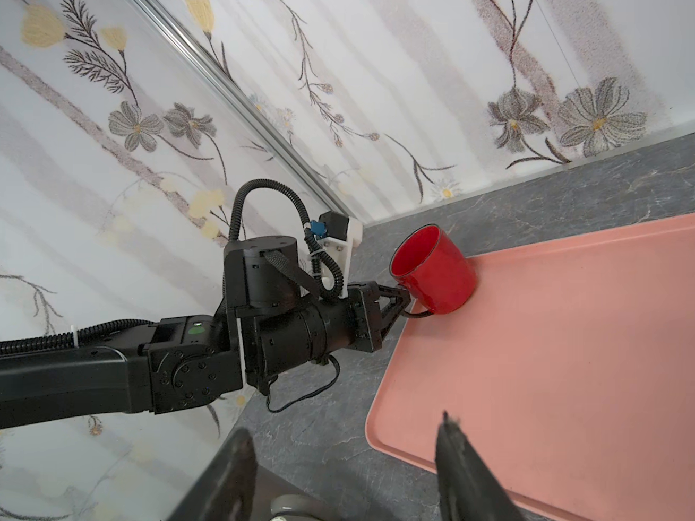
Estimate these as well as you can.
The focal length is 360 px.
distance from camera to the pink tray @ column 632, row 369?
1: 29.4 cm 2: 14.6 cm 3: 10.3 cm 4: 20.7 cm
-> 1
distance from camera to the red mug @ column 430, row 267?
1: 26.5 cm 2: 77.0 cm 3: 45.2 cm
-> 3
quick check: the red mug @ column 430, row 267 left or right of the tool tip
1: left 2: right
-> 2
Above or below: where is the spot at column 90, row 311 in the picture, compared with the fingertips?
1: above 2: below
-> 1
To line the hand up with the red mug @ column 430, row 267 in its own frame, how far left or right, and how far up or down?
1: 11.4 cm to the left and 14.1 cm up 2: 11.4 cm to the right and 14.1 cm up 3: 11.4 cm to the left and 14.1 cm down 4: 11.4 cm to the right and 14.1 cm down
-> 4
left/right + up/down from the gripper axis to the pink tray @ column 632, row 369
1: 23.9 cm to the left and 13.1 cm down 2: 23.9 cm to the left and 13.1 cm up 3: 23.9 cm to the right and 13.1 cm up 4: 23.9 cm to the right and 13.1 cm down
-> 4
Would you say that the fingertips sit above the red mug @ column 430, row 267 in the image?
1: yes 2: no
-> 2
